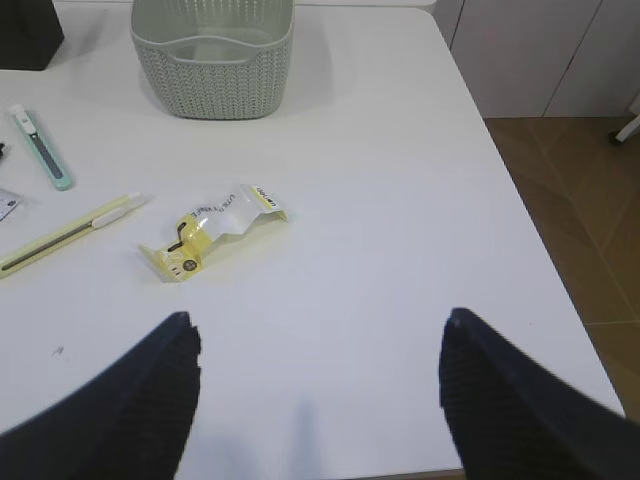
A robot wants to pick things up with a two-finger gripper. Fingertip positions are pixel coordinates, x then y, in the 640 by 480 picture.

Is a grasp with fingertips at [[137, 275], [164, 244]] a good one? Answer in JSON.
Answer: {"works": true}

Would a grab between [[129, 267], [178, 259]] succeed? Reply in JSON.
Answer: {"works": true}

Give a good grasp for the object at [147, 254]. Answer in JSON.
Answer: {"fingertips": [[135, 273], [175, 253]]}

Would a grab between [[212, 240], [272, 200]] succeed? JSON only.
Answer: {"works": false, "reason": "finger_hits_object"}

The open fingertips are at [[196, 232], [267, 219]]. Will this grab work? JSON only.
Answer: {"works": false, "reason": "too_narrow"}

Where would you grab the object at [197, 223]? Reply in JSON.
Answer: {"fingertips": [[225, 191], [281, 241]]}

